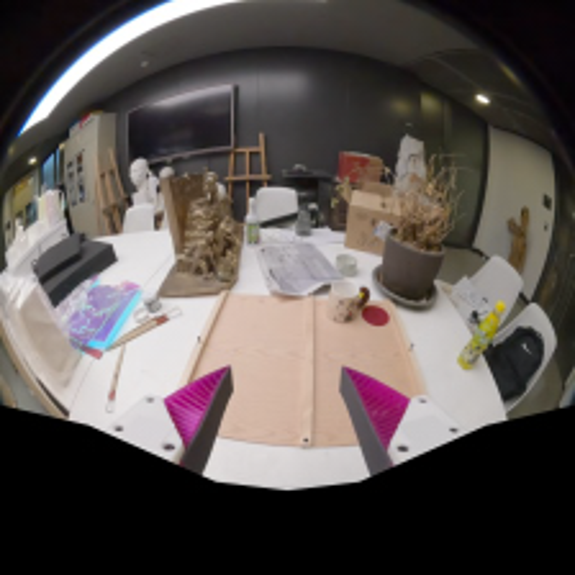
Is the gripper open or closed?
The gripper is open.
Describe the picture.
A gripper with pink-lined fingers is over a white table holding a wooden board, a sculpture, papers, a potted dry plant and a yellow bottle, in a room with easels and a wall screen.
Find the depth of the point at 265,360. [inches] Leave out the unit.
20.5
Can you tell how far the papers at 299,263 is from the camera? [inches] Leave out the unit.
35.3
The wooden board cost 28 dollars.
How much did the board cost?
The board cost 28 dollars.
Who's closer to the camera, the spot at 180,424 or the spot at 352,327?
spot at 180,424
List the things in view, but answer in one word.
Clutter
Checking: how far is the plant pot at 411,268 from my camera right now? [inches] Leave out the unit.
24.8
